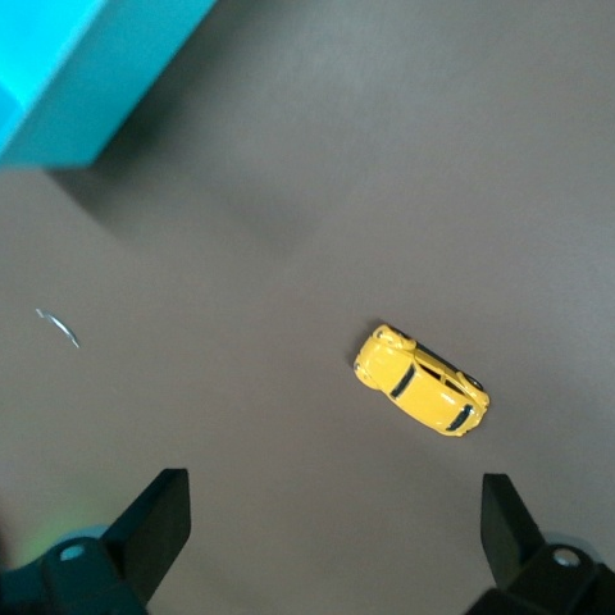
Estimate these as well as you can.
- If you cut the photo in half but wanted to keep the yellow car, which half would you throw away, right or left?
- Left.
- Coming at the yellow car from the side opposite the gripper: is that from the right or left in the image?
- Right.
